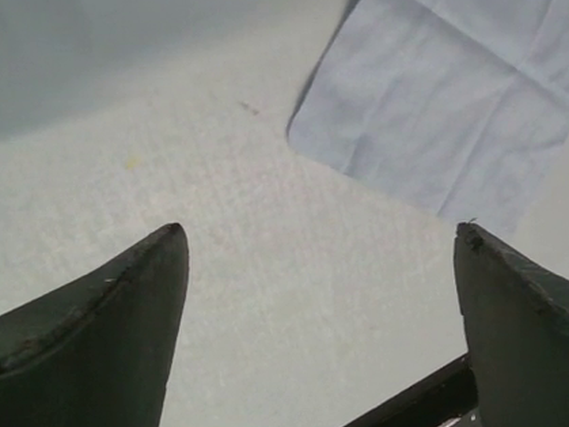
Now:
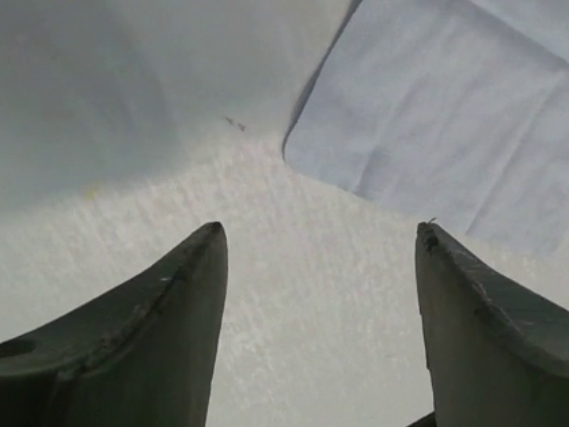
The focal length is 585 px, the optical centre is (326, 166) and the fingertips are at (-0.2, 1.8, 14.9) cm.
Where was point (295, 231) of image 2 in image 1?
[295, 206]
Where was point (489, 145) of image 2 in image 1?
[454, 137]
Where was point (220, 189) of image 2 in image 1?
[235, 165]
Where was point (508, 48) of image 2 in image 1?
[468, 54]
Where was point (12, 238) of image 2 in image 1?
[67, 203]
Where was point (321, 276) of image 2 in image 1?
[316, 248]
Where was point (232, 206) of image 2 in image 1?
[244, 180]
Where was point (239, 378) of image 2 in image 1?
[244, 342]
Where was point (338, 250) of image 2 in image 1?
[331, 225]
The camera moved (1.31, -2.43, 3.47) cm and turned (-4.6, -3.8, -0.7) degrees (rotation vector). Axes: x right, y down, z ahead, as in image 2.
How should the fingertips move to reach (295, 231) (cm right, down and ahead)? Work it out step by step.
Match in image 1: (295, 206)
Lens distortion: small
Without the rotation = (295, 206) rotated by (4.6, 3.8, 0.7) degrees = (334, 159)
Parallax in y = 159 - 231 = -72 px
Pixels from centre = 159 - 166 = -7 px
Depth = (focal length * move down - pixels from centre * move ahead) / parallax = (585 * (-2.43) - (-7) * 3.47) / (-72) = (-1421.55 - (-24.29)) / (-72) = -1397.26 / (-72) = 19.4 cm
Right of the camera = (x - centre x) * depth / focal length = (295 - 326) * 19.4 / 585 = -1.0 cm
Down from the camera = (y - centre y) * depth / focal length = (231 - 166) * 19.4 / 585 = 2.2 cm
Offset = (right, down, depth) - fingertips = (-1.0, 2.2, 19.4) - (-0.2, 1.8, 14.9) = (-0.8, 0.4, 4.5) cm
Would closing now pinch that exact spot? no
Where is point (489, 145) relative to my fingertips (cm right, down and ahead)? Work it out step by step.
Match in image 1: (454, 137)
Lens distortion: small
Without the rotation = (454, 137) rotated by (4.6, 3.8, 0.7) degrees = (497, 91)
Parallax in y = 91 - 145 = -54 px
Pixels from centre = 91 - 166 = -75 px
Depth = (focal length * move down - pixels from centre * move ahead) / parallax = (585 * (-2.43) - (-75) * 3.47) / (-54) = (-1421.55 - (-260.25)) / (-54) = -1161.3 / (-54) = 21.5 cm
Right of the camera = (x - centre x) * depth / focal length = (489 - 326) * 21.5 / 585 = 6.0 cm
Down from the camera = (y - centre y) * depth / focal length = (145 - 166) * 21.5 / 585 = -0.8 cm
Offset = (right, down, depth) - fingertips = (6.0, -0.8, 21.5) - (-0.2, 1.8, 14.9) = (6.2, -2.6, 6.6) cm
Would closing now pinch that exact spot? no
